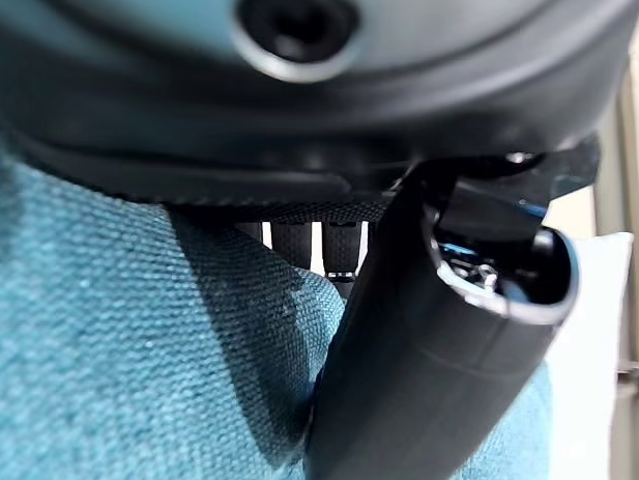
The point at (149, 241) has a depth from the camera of 65 mm.
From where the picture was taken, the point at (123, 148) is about 56 mm away.
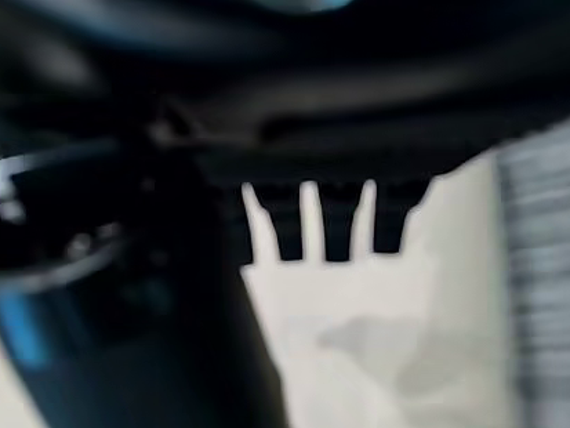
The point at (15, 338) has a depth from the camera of 64 mm.
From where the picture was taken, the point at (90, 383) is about 65 mm away.
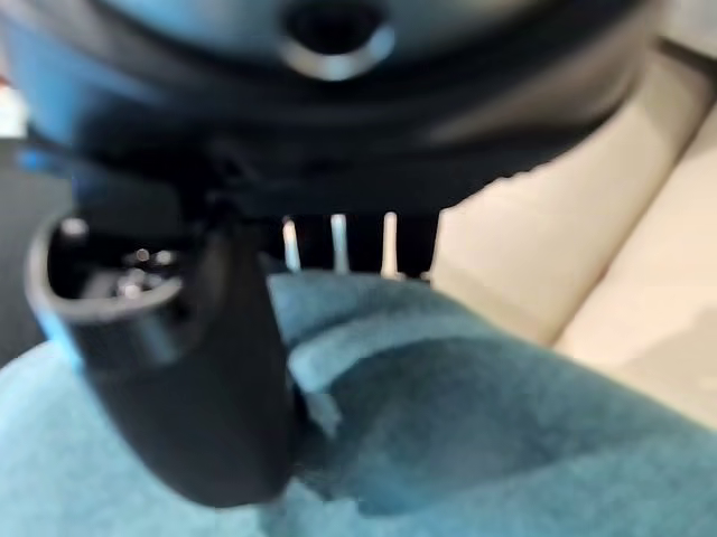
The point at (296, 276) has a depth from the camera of 114 mm.
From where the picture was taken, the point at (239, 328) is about 63 mm away.
